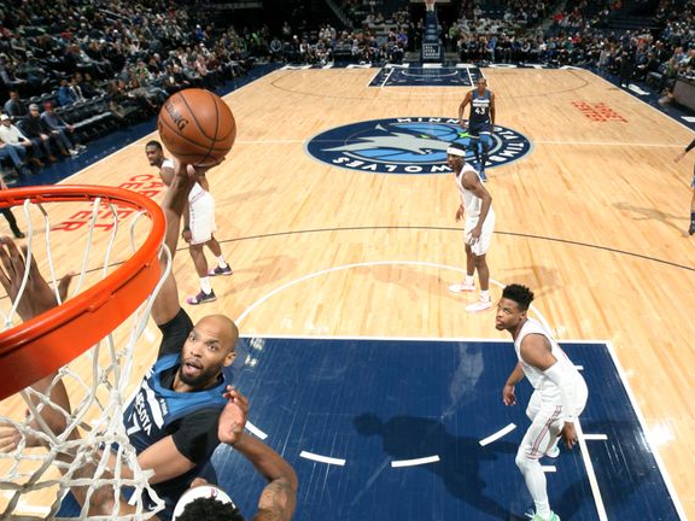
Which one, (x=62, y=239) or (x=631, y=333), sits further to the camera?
(x=62, y=239)

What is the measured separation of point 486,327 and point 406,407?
143 centimetres

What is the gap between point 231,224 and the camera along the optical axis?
7877 mm

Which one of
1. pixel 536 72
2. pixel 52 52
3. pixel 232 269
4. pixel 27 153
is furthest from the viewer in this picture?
pixel 536 72

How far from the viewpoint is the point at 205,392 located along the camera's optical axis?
2201 mm

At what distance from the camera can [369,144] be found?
11425mm

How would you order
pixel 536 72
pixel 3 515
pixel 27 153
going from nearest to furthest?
pixel 3 515 → pixel 27 153 → pixel 536 72

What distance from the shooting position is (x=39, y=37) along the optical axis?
15.1 meters

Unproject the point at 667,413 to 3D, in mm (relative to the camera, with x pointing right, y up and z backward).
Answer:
(2650, -1263, -4003)

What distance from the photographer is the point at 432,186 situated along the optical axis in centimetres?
885

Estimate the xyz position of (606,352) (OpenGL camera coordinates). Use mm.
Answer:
(2486, -886, -4694)

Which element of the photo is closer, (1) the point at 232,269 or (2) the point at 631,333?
(2) the point at 631,333

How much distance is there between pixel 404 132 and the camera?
12.1 m

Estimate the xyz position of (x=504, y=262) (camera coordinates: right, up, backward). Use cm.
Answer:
(202, -2, -637)

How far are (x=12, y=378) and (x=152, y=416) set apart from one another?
1090 millimetres

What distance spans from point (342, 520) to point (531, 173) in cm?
772

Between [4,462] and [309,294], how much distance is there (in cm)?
307

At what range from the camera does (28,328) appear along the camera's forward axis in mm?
1315

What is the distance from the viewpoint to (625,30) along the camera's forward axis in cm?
2466

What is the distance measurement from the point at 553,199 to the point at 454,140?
3420 mm

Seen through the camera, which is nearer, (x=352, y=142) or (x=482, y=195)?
(x=482, y=195)

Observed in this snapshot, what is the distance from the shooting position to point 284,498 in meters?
1.90

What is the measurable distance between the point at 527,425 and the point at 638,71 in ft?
60.0
